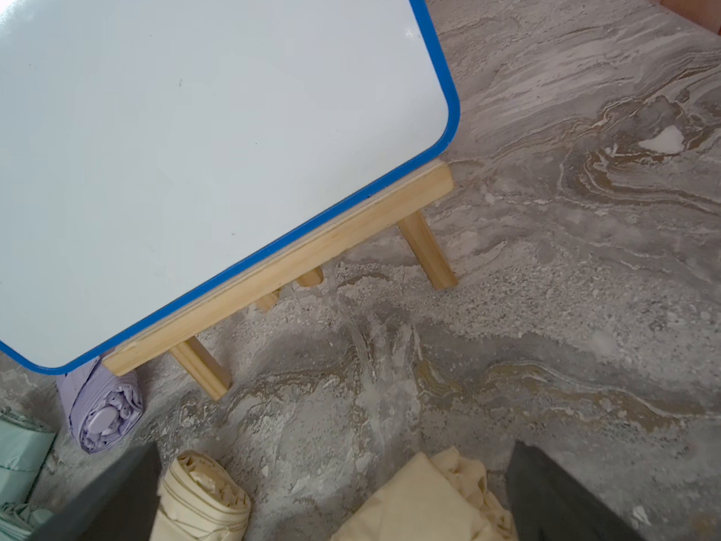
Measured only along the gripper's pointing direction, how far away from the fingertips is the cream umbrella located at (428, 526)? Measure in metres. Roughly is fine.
0.03 m
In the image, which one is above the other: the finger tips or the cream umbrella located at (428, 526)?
the finger tips
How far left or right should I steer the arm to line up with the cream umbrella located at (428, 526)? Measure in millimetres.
right by 37 mm
